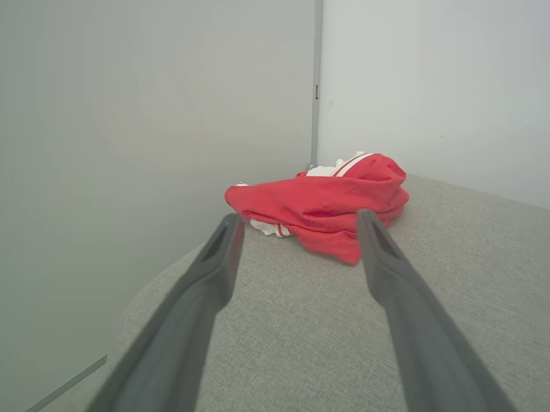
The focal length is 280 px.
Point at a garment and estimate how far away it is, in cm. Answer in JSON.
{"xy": [306, 206], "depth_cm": 31.7}
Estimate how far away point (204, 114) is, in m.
0.521
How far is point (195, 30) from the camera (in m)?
0.462
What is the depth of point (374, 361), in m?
0.222
